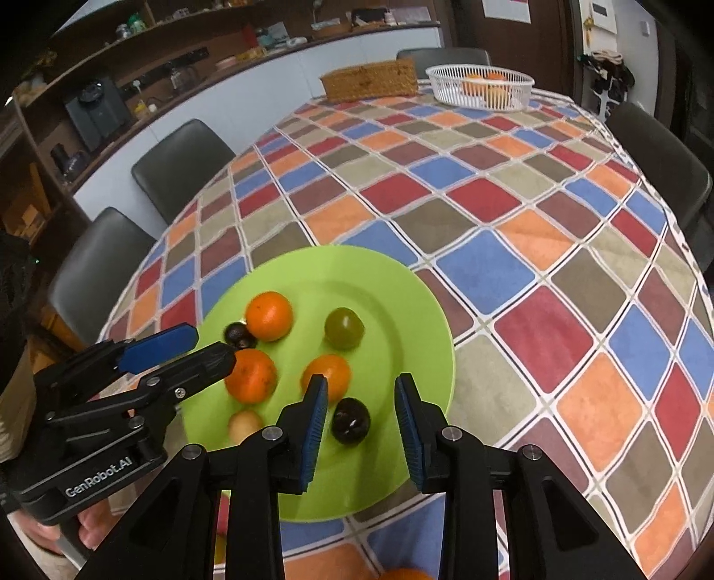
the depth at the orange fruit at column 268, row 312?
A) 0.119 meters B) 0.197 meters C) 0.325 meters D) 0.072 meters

B

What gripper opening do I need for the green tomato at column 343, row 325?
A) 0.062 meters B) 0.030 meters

B

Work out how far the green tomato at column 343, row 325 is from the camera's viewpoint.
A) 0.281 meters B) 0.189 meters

B

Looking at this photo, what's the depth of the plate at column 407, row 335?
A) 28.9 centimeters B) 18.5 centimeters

B

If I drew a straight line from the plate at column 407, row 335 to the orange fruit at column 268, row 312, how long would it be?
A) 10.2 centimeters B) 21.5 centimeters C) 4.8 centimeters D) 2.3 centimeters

A

